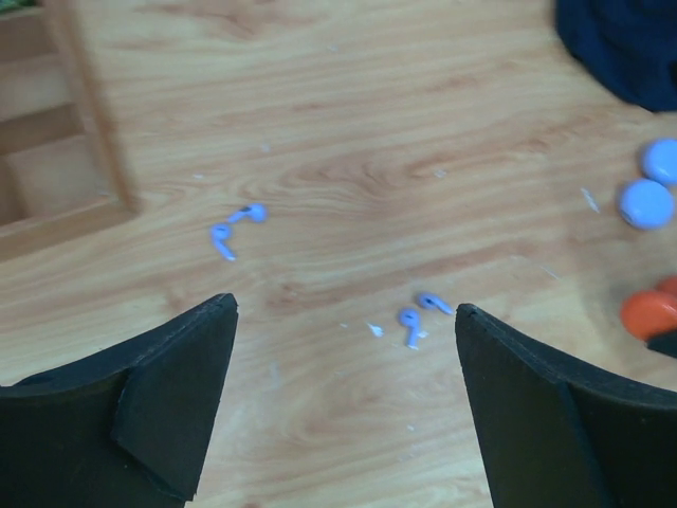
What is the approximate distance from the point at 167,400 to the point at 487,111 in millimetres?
410

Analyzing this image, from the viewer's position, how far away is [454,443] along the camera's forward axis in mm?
348

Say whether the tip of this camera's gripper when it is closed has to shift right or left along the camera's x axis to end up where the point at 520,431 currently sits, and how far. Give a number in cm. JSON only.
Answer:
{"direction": "right", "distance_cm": 4.0}

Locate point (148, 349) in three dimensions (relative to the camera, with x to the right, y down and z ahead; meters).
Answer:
(-0.044, 0.021, 0.093)

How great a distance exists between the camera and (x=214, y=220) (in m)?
0.360

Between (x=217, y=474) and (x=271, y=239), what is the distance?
194 millimetres

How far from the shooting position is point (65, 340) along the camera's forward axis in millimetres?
327

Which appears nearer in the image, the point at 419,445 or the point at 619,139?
the point at 419,445

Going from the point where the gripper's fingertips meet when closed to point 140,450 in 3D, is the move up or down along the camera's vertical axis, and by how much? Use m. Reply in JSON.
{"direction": "down", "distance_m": 0.021}

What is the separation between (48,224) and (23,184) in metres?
0.076

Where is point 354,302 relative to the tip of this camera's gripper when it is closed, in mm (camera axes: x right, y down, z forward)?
(9, 20, 212)

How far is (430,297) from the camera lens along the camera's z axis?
14.27 inches

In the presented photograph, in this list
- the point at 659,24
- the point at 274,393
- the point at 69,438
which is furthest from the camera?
the point at 659,24

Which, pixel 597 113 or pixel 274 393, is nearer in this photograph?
pixel 274 393

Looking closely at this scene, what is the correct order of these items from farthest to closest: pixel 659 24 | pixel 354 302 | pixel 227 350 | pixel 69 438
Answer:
pixel 659 24
pixel 354 302
pixel 227 350
pixel 69 438

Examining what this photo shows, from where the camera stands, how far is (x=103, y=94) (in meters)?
0.369

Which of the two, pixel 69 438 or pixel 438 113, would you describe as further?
pixel 438 113

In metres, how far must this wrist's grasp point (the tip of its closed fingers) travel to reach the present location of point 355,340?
0.213

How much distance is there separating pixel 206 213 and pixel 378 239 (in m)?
0.153

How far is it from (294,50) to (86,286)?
28.6cm

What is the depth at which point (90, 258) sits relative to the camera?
0.341m

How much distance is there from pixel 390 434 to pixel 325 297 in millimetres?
126

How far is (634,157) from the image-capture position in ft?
1.393

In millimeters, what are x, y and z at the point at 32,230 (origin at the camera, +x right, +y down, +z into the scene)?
(-229, -20, 299)

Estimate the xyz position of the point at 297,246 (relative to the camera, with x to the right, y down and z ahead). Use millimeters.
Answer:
(-42, -10, 365)

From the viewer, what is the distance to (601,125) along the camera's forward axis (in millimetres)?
427

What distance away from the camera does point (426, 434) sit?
13.67 inches
